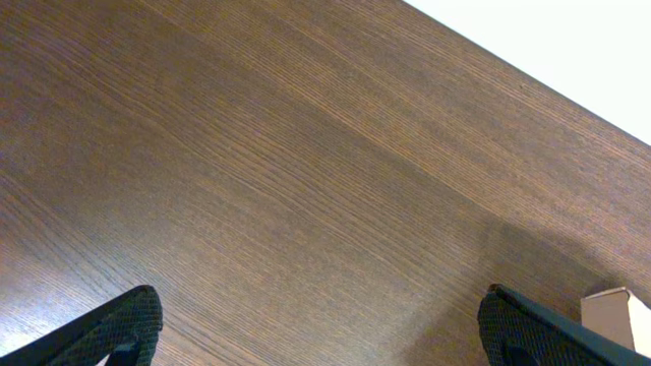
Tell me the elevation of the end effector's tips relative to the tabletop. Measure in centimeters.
24.6 centimetres
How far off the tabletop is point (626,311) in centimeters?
4.3 centimetres
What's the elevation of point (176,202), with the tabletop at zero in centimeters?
0.0 centimetres
